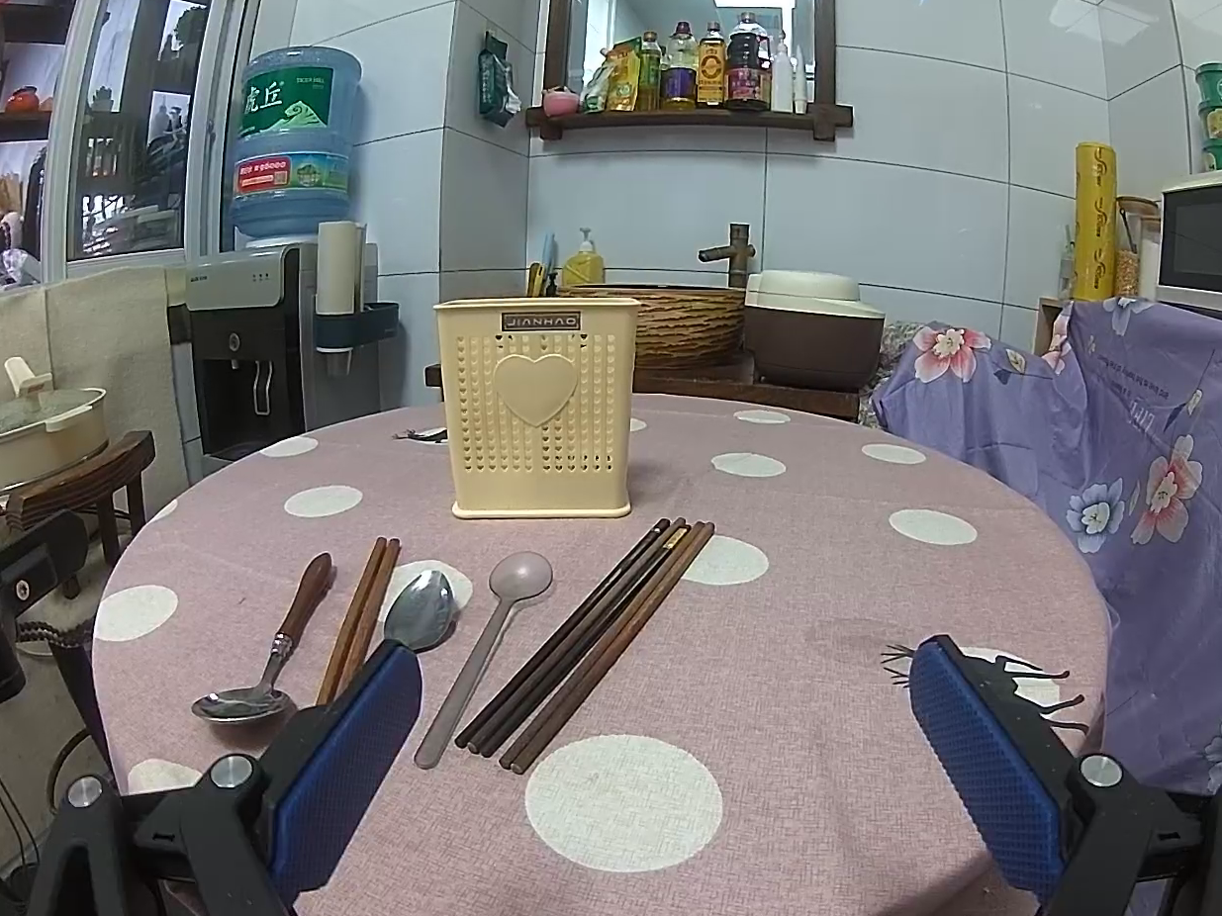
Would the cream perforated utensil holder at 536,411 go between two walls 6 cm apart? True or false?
False
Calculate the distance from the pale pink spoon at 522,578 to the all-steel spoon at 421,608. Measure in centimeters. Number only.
6.3
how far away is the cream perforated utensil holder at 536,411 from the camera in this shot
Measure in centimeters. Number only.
41.2
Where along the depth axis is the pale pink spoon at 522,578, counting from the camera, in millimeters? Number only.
329
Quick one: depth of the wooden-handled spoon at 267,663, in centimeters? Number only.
24.2
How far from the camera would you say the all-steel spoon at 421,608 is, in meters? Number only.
0.286
